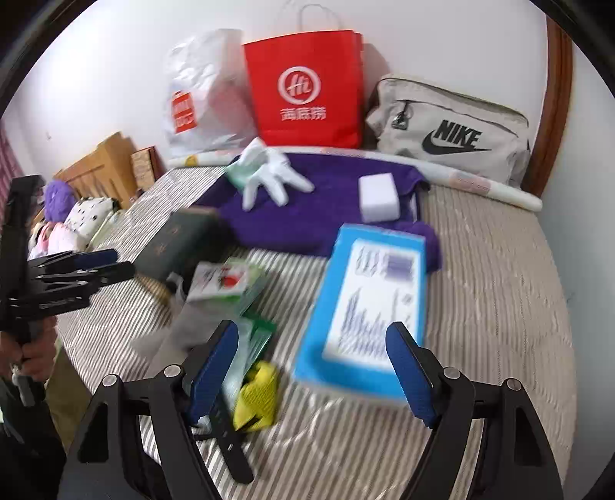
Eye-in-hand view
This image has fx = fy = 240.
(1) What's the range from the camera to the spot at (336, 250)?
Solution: 22.0 cm, roughly.
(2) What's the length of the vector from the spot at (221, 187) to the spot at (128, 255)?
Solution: Close to 21.7 cm.
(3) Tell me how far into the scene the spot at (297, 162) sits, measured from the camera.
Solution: It's about 41.4 cm away.
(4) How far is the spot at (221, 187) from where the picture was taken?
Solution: Roughly 37.6 cm from the viewpoint.
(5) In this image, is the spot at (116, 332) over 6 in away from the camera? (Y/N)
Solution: Y
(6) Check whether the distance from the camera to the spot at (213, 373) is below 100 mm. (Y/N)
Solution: Y
